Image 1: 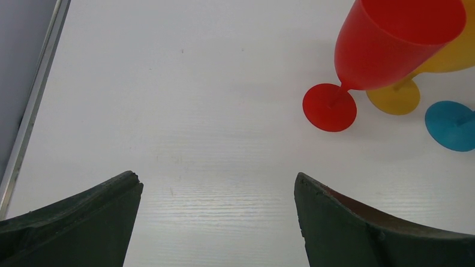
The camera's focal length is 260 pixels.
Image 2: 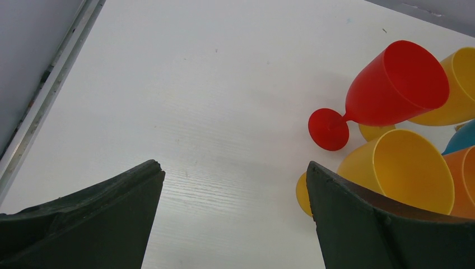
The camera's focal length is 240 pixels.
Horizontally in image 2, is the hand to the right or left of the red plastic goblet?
left
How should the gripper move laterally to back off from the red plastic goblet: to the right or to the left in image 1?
left
